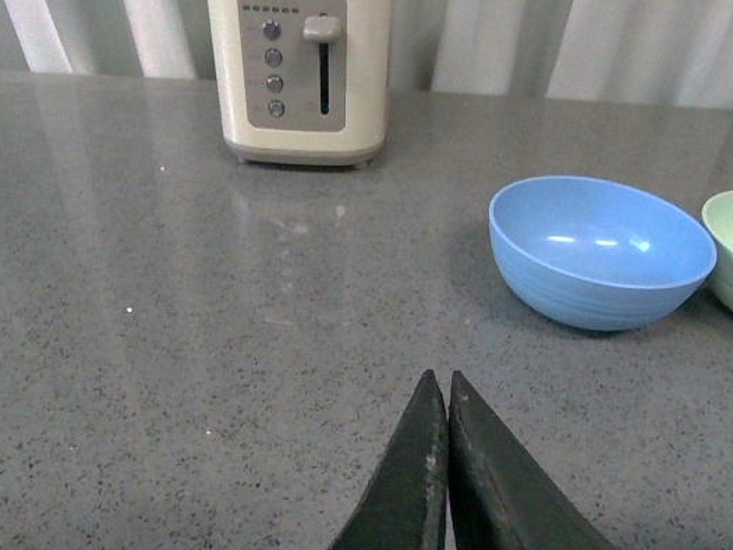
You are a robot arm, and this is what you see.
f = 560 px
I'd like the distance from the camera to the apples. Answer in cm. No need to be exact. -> I'd need a view that shows the apples, and this one doesn't.
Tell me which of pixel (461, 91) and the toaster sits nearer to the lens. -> the toaster
